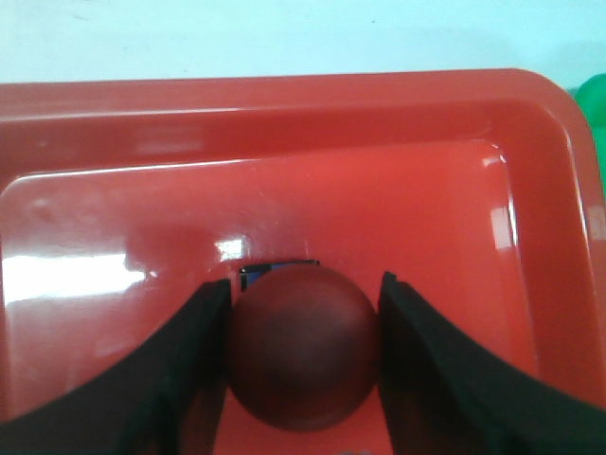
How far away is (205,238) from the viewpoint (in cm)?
18.9

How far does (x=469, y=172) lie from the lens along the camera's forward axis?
22.3 cm

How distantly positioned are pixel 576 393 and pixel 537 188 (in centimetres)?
9.2

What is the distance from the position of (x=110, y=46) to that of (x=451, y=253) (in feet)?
0.567

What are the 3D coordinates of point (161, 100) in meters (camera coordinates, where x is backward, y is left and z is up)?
(-0.163, 0.050, 0.037)

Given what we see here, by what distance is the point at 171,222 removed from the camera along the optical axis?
0.612 ft

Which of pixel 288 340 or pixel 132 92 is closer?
pixel 288 340

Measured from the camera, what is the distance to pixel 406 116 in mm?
194

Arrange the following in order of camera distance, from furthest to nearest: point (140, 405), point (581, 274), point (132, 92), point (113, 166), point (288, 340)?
point (581, 274), point (113, 166), point (132, 92), point (288, 340), point (140, 405)

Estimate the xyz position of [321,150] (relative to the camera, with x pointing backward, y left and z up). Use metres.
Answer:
(-0.203, -0.008, 0.025)

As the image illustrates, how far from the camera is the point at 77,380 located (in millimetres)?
172

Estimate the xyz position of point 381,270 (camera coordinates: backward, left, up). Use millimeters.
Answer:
(-208, -35, -29)

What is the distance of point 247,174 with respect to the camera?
19.6 centimetres

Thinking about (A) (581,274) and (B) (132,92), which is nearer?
(B) (132,92)

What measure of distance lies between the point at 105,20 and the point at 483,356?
18.6 cm

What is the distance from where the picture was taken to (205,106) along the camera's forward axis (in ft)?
0.547

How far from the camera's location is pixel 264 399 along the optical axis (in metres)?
0.103

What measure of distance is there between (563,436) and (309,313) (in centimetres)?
5.6

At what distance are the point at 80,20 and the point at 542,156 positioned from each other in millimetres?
206

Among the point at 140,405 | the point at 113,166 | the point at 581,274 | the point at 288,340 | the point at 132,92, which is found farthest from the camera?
the point at 581,274

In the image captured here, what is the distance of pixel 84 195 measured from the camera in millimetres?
179

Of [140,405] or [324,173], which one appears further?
[324,173]

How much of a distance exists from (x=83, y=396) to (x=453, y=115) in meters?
0.177
